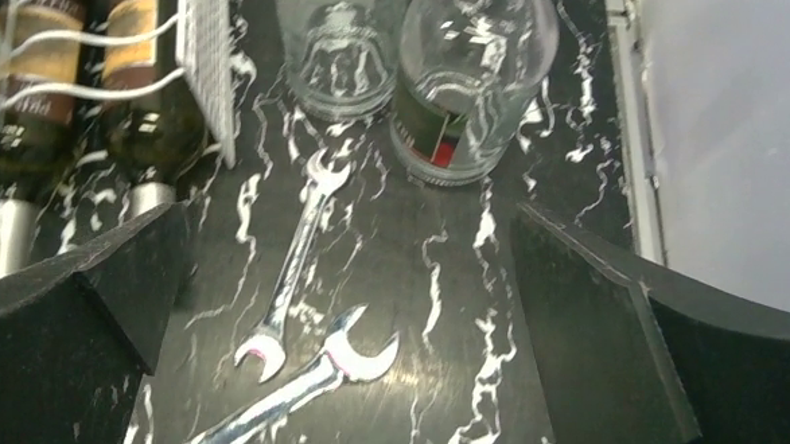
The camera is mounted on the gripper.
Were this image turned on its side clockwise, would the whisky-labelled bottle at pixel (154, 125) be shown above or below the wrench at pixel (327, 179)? above
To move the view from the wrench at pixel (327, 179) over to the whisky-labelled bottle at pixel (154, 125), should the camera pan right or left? left
